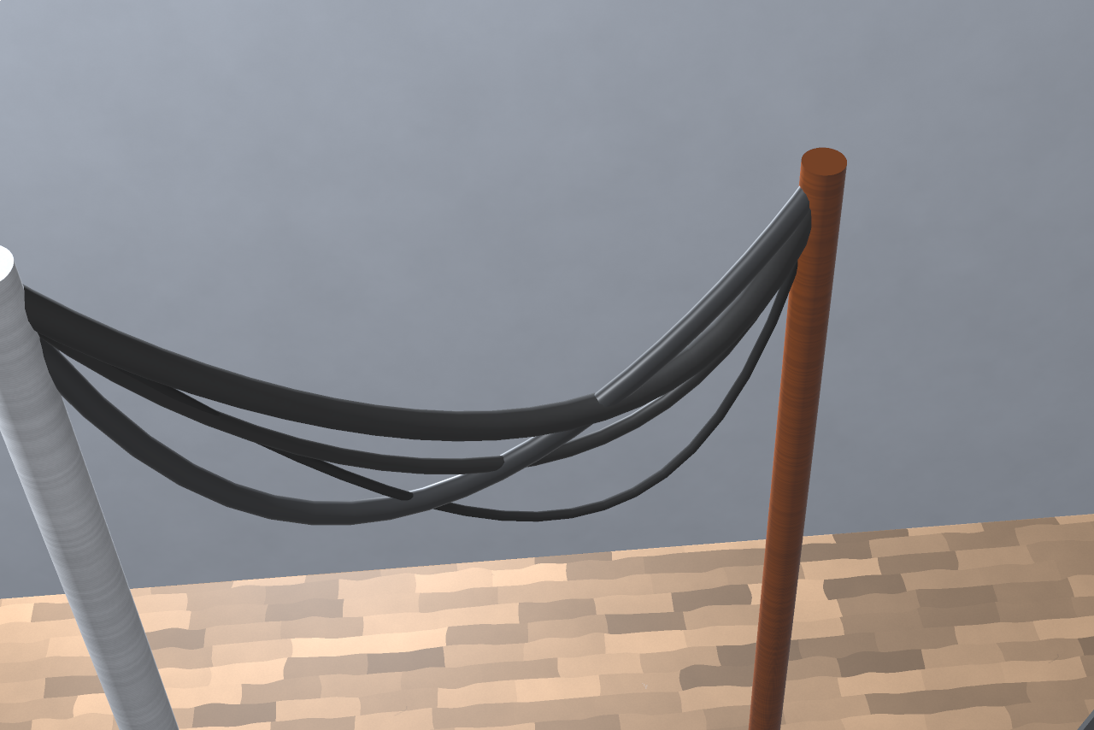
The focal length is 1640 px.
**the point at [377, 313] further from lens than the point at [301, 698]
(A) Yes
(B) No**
(A) Yes

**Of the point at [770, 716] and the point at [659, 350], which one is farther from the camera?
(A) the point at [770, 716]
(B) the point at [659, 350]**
(A) the point at [770, 716]

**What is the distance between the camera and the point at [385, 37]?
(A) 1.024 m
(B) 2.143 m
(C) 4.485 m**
(A) 1.024 m

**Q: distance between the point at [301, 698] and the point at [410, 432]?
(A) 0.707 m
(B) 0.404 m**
(B) 0.404 m

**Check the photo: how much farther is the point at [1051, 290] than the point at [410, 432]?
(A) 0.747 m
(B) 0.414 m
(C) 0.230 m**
(A) 0.747 m

